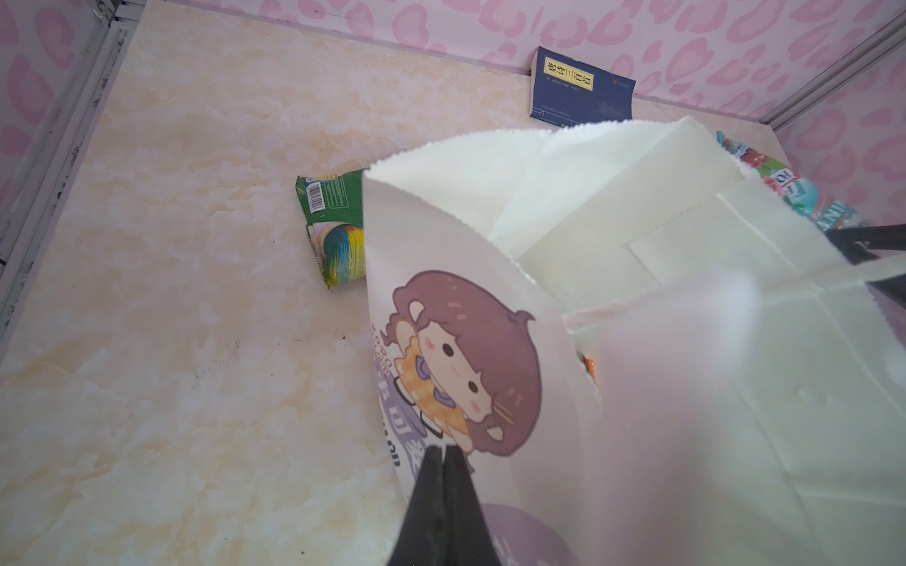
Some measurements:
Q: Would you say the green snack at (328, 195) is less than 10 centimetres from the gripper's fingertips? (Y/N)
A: N
